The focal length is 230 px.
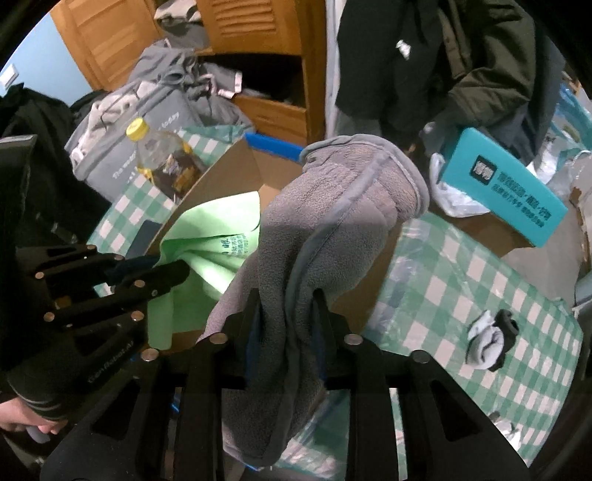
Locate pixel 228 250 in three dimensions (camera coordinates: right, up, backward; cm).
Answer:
(-4.5, -0.8, -17.1)

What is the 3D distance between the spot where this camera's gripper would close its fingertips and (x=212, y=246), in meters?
0.076

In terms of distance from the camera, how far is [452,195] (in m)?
0.376

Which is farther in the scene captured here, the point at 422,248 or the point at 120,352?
the point at 422,248

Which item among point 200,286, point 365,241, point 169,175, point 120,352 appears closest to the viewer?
point 120,352

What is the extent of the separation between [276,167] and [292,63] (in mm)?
876

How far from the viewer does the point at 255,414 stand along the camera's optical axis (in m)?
0.088

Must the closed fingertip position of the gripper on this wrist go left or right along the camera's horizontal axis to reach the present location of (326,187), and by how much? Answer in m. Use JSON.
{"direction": "right", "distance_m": 0.021}

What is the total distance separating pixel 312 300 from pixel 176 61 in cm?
86.7

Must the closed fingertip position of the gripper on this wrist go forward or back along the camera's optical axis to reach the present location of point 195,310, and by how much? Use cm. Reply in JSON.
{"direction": "forward", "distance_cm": 5.3}

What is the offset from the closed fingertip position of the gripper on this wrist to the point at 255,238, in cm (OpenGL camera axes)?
(-2.5, 3.7, -4.9)

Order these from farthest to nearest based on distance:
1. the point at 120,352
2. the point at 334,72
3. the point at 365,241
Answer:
the point at 334,72
the point at 365,241
the point at 120,352

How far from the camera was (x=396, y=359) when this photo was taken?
0.067 metres

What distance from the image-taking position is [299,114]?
0.690 m

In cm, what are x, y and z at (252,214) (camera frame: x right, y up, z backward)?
(-2.7, 2.0, -17.9)

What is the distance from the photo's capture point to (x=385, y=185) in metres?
0.117

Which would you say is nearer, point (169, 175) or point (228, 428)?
point (228, 428)

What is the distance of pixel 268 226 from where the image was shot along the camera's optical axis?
0.390 ft

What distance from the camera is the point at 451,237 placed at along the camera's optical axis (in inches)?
10.80

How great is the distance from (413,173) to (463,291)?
25.3 centimetres

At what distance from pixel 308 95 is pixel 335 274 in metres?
0.691

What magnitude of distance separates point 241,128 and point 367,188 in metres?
0.543

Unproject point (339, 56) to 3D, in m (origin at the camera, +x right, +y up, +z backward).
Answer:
(0.117, 0.408, -0.376)

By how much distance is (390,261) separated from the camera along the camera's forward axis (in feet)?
0.587

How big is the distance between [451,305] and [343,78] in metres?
0.489

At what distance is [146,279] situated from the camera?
0.126m

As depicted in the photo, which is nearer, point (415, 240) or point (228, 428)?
point (228, 428)
